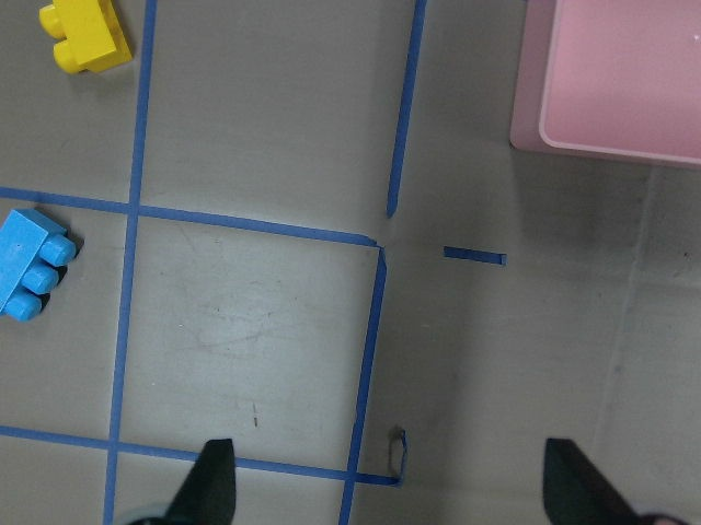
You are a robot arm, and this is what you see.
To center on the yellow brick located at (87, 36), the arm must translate left.
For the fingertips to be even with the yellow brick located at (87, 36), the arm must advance 29.7 centimetres.
